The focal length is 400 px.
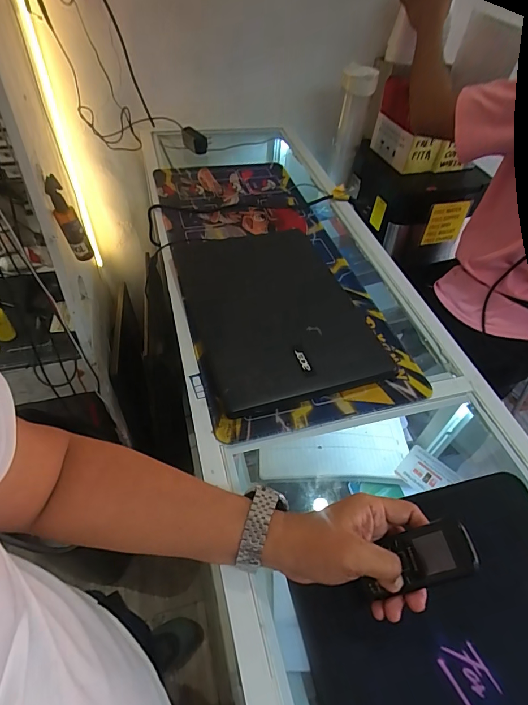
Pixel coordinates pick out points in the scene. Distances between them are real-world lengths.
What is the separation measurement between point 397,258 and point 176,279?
0.725 metres

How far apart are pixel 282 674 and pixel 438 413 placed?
1.515 ft

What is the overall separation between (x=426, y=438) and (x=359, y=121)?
80.7 cm

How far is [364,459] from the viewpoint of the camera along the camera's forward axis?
2.186ft

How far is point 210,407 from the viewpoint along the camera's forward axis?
50.1 cm

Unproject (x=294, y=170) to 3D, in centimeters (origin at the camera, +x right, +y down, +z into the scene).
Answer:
(8.2, -48.3, 105.8)

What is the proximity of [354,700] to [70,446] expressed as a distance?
0.328 metres

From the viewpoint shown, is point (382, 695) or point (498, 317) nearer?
point (382, 695)

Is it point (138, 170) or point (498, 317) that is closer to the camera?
point (498, 317)

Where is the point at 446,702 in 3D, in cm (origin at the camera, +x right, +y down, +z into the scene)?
(15.3, 29.3, 33.4)

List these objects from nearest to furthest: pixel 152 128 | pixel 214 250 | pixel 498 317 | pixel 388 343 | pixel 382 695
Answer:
pixel 382 695 < pixel 388 343 < pixel 214 250 < pixel 498 317 < pixel 152 128

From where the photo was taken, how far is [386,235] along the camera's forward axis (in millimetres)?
1087

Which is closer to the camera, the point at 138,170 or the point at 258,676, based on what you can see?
the point at 258,676

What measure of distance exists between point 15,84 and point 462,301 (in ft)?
3.263

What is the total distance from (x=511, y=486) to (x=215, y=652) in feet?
3.602

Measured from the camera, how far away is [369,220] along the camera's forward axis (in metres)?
1.114

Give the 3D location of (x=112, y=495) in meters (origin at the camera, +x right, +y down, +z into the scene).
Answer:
(-0.138, 0.131, 0.365)

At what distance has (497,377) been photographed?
104.9 centimetres

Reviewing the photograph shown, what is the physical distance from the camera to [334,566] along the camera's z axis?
1.065 ft

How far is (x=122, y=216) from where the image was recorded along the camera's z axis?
1186 millimetres

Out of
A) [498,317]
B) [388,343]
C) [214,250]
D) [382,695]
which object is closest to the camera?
[382,695]

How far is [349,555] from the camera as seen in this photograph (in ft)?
1.051

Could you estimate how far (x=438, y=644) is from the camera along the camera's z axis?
358 millimetres
